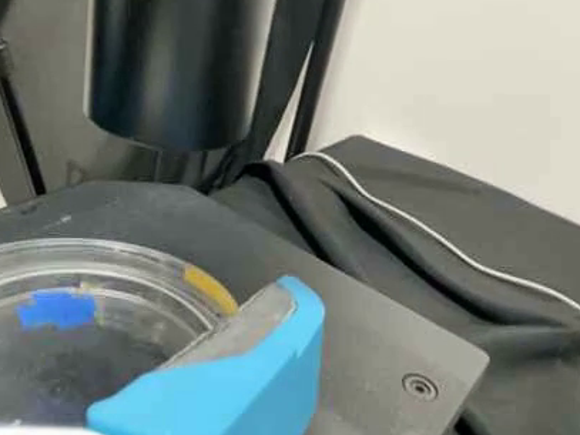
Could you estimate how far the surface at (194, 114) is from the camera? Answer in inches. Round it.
6 inches.

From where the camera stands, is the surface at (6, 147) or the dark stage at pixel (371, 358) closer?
The dark stage at pixel (371, 358).

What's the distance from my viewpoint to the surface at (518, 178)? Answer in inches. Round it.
34 inches.

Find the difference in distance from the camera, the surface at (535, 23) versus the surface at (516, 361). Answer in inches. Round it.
10 inches.

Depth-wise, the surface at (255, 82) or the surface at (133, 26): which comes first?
The surface at (133, 26).

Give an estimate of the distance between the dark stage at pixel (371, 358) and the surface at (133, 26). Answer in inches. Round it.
6 inches.

